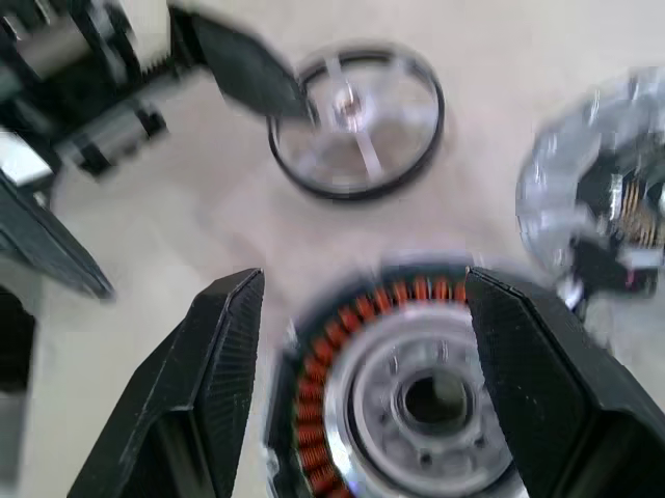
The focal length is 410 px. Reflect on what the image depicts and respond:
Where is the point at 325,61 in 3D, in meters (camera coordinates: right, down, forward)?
(-0.001, -0.099, 0.219)

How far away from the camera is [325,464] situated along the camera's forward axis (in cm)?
11.9

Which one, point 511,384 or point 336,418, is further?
point 336,418

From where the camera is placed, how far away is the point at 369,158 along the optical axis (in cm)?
18.1

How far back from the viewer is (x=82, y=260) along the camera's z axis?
0.349 ft

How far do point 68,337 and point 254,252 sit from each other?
0.300 ft

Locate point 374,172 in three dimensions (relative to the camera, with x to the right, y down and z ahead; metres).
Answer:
(0.020, -0.032, 0.178)

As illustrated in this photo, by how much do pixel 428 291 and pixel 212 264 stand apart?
0.330ft

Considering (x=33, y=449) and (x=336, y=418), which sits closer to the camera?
(x=336, y=418)

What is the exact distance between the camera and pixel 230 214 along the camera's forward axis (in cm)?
20.0

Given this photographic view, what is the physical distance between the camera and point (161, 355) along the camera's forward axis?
66 mm

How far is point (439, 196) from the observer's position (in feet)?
0.57

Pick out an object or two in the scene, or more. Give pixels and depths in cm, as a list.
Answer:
- spoked rotor (355,119): 18.3 cm

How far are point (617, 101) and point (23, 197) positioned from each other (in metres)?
0.17

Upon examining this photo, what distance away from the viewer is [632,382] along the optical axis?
0.198 ft

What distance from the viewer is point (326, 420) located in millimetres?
124

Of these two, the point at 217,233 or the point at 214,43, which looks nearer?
the point at 214,43
